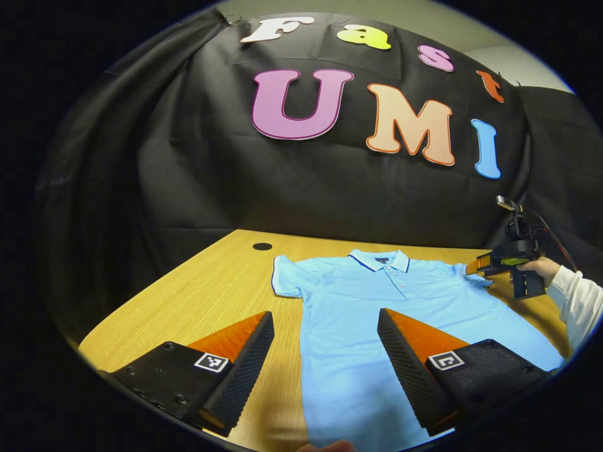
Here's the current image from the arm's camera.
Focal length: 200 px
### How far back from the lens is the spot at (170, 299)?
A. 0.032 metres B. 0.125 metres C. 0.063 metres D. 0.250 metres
D. 0.250 metres

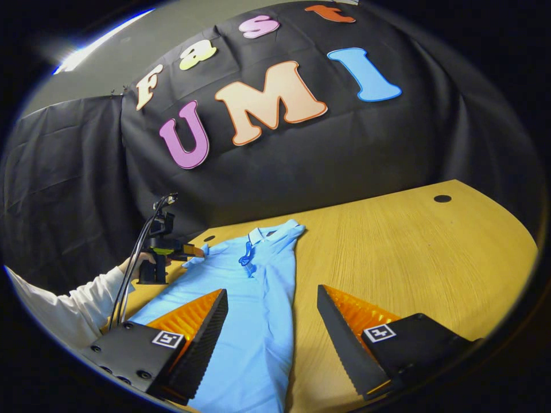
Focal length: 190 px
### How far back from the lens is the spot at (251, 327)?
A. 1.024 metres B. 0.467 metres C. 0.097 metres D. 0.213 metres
D. 0.213 metres

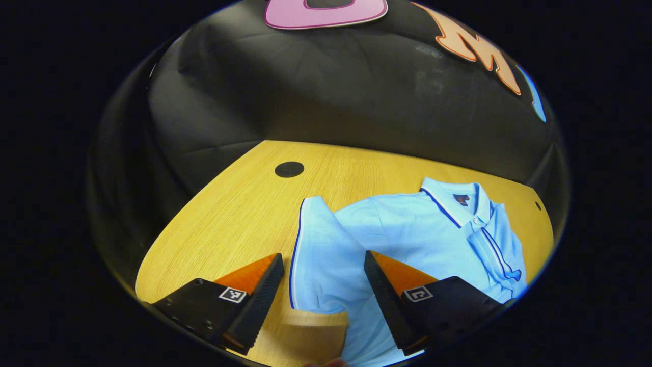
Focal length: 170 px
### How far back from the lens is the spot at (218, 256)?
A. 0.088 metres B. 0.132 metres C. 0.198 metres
B. 0.132 metres

